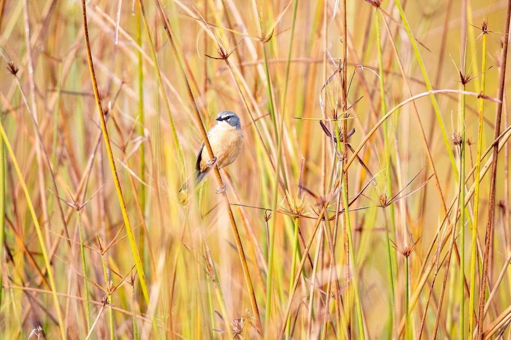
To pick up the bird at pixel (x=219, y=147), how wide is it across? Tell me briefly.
Somewhere near 5.3 centimeters.

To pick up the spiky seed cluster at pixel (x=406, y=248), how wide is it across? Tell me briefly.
Somewhere near 2.8 centimeters.

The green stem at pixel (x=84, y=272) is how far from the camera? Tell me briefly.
I'd say 68.8 centimeters.

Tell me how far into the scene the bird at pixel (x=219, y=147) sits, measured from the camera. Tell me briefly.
93.1 centimeters or so.

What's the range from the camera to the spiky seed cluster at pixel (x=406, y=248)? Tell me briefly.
Around 67.2 centimeters.

